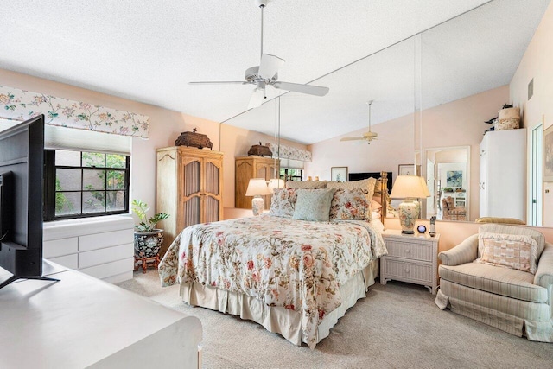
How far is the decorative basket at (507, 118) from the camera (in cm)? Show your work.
Edge pixels: (495, 121), (520, 121)
Physical size: about 25.1 cm
Apparent size = 520 - 495 = 25 px
Focal length: about 280 px
Depth = focal length * physical size / apparent size = 280 * 25.1 / 25 = 281.1 cm
